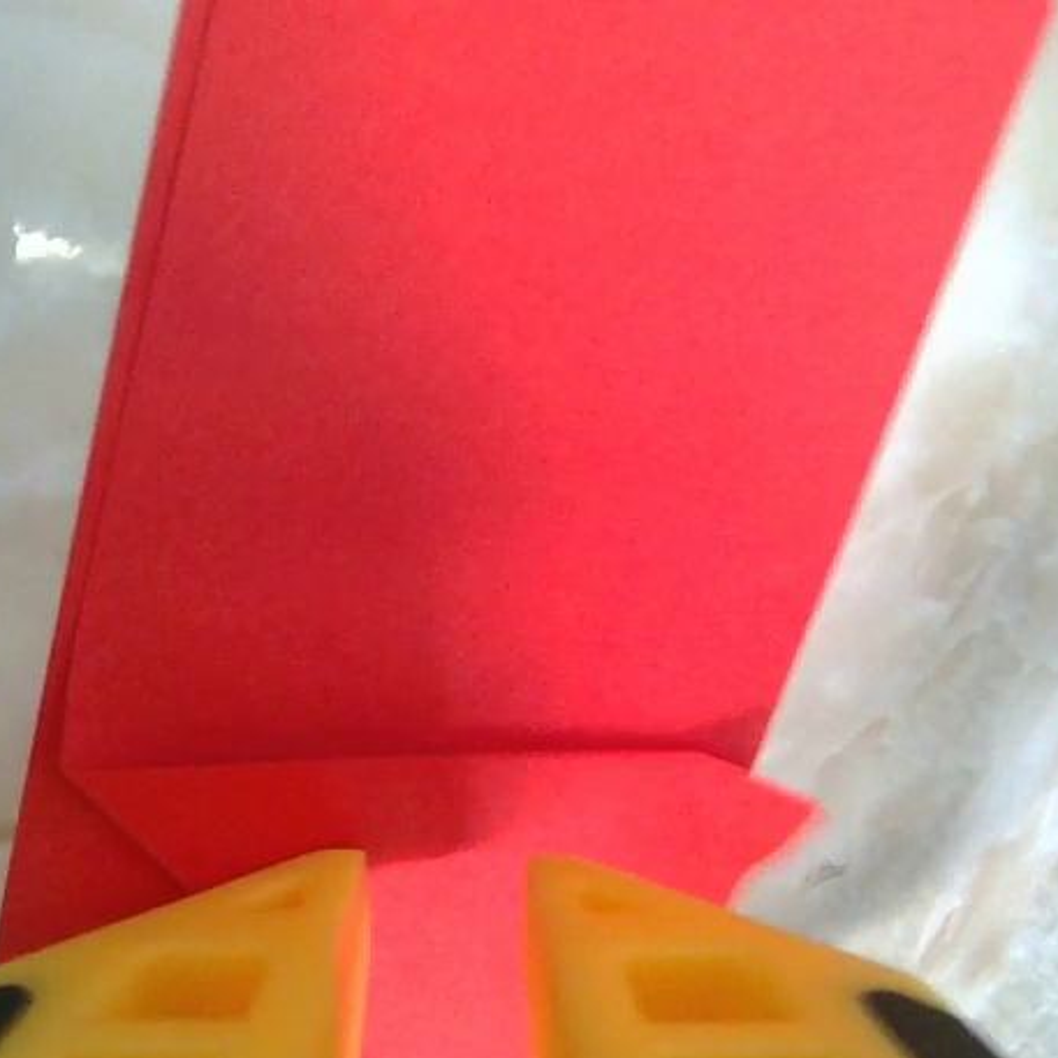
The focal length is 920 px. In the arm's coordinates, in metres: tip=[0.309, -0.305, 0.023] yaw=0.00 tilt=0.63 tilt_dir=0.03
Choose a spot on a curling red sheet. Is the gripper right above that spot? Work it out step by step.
Curling red sheet: at (529, 302)
Going straight down, the gripper lands at: (405, 853)
Gap right in the picture ≈ 0.014 m
Gap up in the picture ≈ 0.058 m
Picture right, in the arm's axes = (cos(yaw), sin(yaw)) = (cos(0.00), sin(0.00)) = (1.000, 0.000)
Picture up, in the arm's axes = (-sin(yaw), cos(yaw)) = (0.000, 1.000)
Move = gap right * picture right + gap up * picture up = 0.014 * (1.000, 0.000) + 0.058 * (0.000, 1.000) = (0.014, 0.058) m
Target = tip + move = (0.309, -0.305) + (0.014, 0.058) = (0.323, -0.247) m
Length of the move = sqrt(0.014^2 + 0.058^2) = 0.060 m
Lined up (within 0.02 m)? 0.060 >= 0.02, so no
